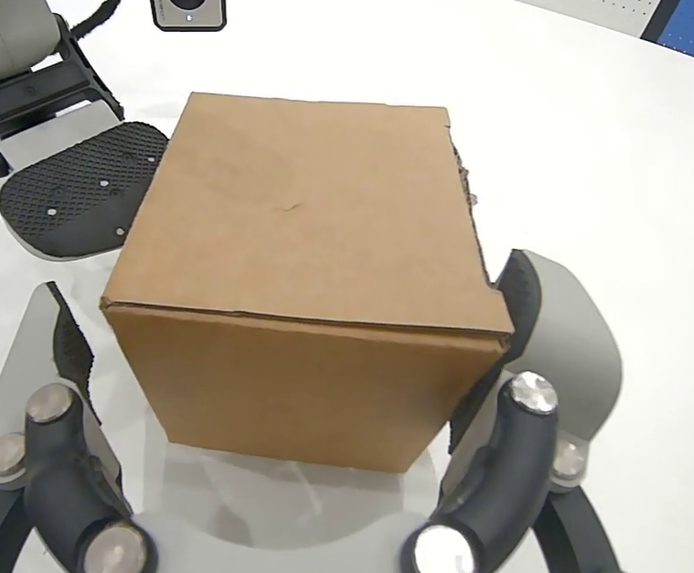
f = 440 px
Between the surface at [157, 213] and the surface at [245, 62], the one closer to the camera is the surface at [157, 213].
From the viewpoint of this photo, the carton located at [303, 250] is 96 mm away.
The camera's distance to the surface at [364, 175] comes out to 112 mm.
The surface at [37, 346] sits 89 mm from the camera.
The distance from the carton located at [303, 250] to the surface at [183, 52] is 295 mm.
